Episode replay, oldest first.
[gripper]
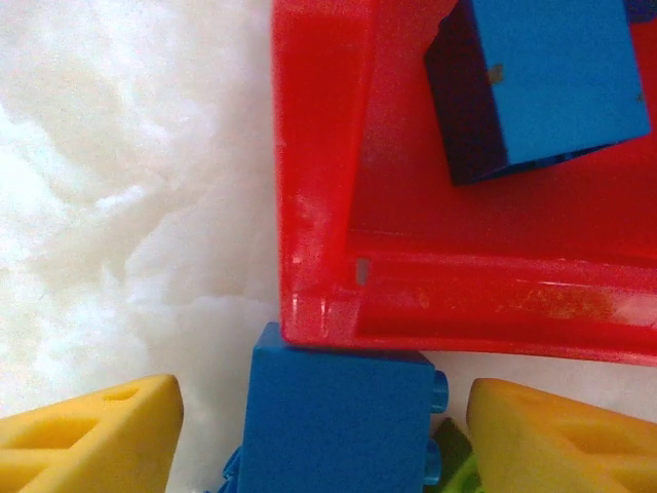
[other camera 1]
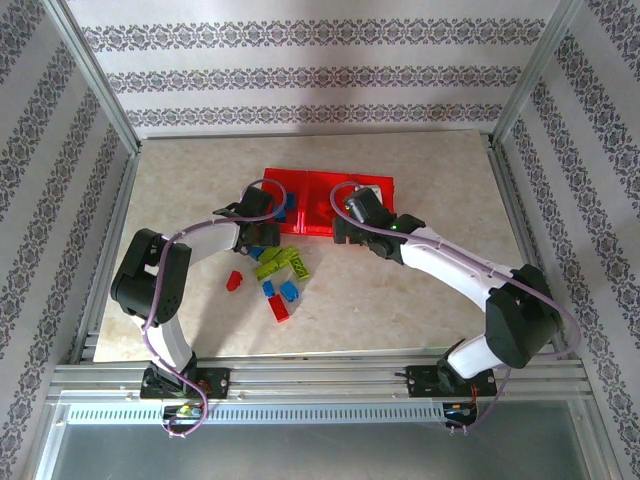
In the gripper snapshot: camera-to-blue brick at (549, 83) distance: 8.2 cm.
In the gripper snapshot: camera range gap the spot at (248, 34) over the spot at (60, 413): 4.3 cm.
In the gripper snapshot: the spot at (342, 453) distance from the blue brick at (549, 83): 8.7 cm.
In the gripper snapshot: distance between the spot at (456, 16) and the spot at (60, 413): 11.3 cm.
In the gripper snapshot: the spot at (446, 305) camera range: 7.6 cm.
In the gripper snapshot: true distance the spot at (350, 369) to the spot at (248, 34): 9.5 cm.
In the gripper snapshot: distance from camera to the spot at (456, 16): 8.9 cm.
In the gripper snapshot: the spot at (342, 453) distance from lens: 8.3 cm.
